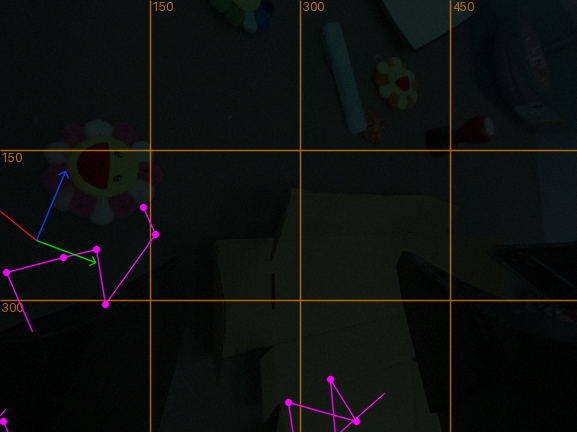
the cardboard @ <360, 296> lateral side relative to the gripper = right
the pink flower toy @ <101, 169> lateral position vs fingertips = left: 12 cm
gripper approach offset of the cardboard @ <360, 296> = 9 cm
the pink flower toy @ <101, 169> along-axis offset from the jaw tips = 8 cm
